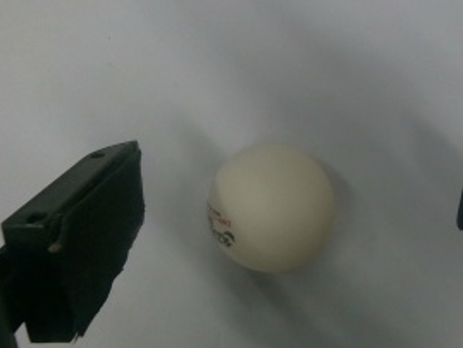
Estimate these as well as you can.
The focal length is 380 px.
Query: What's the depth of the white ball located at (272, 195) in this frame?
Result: 10.5cm
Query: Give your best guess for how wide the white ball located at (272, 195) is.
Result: 3.7cm
